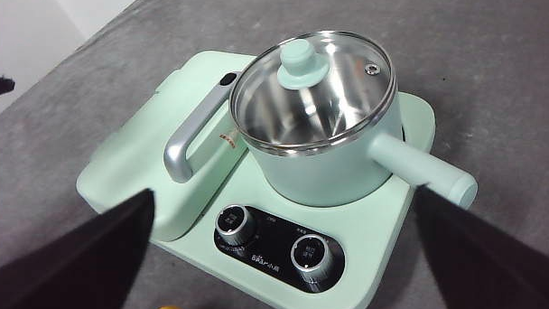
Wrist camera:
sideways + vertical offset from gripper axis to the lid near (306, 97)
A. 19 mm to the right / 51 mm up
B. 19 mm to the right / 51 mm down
B
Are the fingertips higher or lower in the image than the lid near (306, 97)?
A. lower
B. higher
A
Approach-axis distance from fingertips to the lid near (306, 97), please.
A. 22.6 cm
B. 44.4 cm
A
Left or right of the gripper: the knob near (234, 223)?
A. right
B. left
B
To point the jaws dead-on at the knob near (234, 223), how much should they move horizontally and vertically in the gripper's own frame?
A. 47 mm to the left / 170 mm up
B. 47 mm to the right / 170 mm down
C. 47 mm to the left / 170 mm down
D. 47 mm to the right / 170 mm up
C
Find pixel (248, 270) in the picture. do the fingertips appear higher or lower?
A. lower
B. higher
B
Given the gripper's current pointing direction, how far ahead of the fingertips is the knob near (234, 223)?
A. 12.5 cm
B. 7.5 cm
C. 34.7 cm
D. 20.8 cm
D
